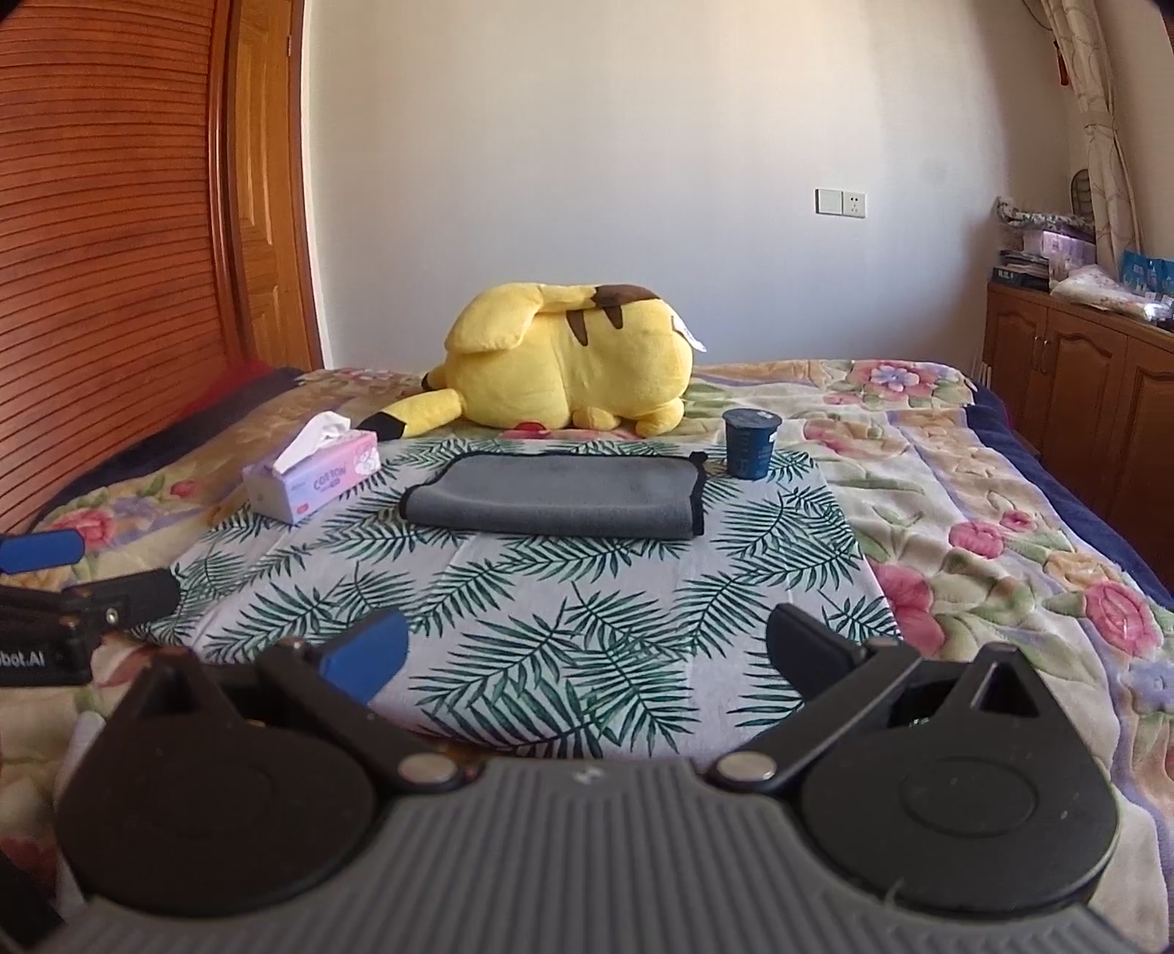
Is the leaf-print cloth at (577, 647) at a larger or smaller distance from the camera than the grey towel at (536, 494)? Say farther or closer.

closer

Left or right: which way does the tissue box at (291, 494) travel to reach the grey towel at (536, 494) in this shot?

right

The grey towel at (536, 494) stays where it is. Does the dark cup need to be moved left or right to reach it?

left

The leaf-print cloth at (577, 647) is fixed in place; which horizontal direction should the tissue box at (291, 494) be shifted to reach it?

right

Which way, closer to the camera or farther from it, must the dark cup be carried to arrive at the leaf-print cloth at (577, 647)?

closer

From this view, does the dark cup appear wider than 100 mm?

No.

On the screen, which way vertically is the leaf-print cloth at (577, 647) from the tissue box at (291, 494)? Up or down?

down

